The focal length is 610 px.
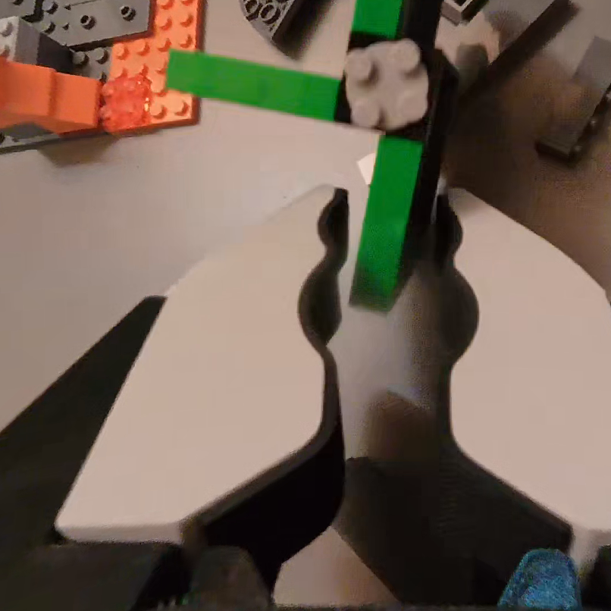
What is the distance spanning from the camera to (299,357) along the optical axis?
0.280ft

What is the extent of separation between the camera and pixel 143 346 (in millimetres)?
90

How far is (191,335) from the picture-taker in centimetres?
9.1

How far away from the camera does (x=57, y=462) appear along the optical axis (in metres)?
0.076

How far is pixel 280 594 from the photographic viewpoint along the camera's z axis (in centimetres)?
16.7

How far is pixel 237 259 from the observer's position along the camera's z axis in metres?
0.104
